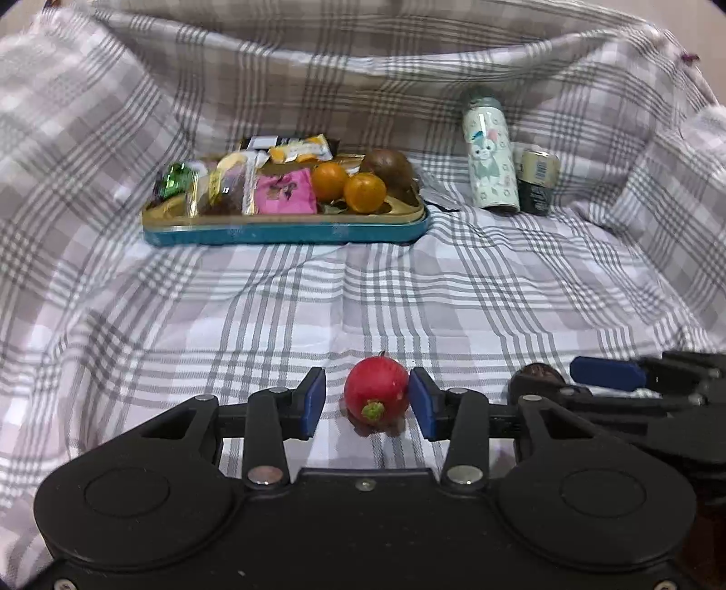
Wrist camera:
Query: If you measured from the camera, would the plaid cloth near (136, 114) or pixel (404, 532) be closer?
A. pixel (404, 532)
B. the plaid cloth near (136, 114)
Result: A. pixel (404, 532)
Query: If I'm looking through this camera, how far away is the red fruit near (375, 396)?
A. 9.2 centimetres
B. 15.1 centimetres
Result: B. 15.1 centimetres
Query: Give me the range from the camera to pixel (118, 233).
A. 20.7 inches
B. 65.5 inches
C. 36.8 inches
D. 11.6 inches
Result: D. 11.6 inches
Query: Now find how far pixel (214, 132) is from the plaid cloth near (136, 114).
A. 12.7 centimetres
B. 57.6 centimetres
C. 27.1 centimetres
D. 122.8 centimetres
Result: A. 12.7 centimetres
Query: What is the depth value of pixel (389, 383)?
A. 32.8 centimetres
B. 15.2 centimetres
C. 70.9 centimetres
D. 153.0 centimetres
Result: B. 15.2 centimetres
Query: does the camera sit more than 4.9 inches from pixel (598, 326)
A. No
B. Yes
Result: B. Yes
